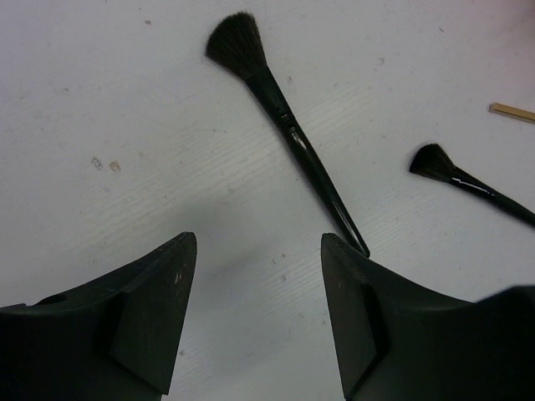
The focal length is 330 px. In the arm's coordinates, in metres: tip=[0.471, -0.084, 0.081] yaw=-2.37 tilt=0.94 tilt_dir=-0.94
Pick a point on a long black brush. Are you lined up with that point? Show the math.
Long black brush: at (283, 125)
Where the gripper would land if it went straight down: (241, 233)
Error right in the image ~ 0.028 m
Error up in the image ~ 0.073 m
Image right, in the arm's axes = (cos(yaw), sin(yaw)) = (cos(-2.37), sin(-2.37)) = (-0.717, -0.697)
Image up, in the arm's axes = (-sin(yaw), cos(yaw)) = (0.697, -0.717)
Move = error right * image right + error up * image up = 0.028 * (-0.717, -0.697) + 0.073 * (0.697, -0.717) = (0.031, -0.072) m
Goal = tip + move = (0.471, -0.084) + (0.031, -0.072) = (0.502, -0.156) m
Length of the move = sqrt(0.031**2 + (-0.072)**2) = 0.078 m
Lined up (within 0.02 m)? 0.078 >= 0.02, so no
